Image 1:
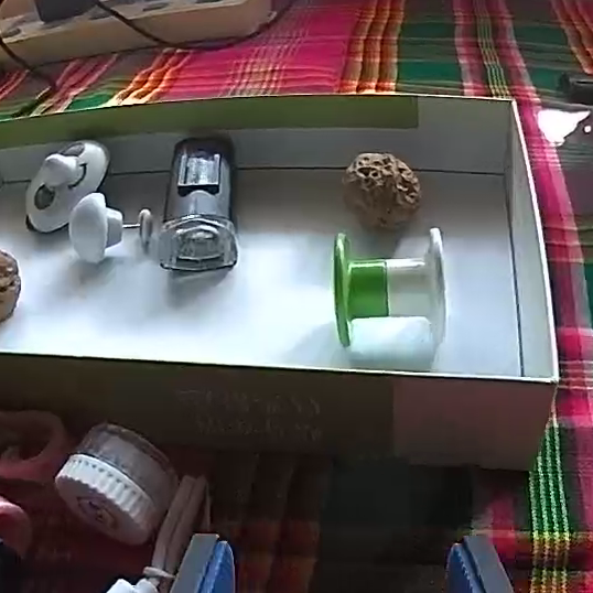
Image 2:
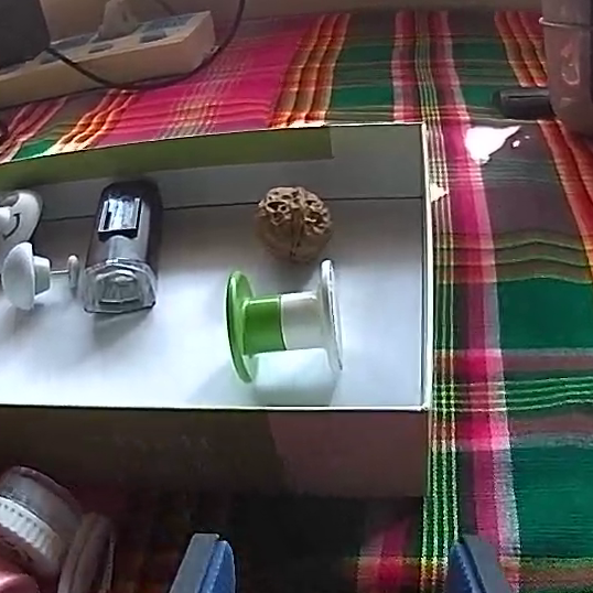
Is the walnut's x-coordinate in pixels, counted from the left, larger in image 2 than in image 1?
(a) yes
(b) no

b

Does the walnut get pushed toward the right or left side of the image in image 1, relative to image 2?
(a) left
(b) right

b

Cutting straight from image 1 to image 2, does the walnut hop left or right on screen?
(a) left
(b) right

a

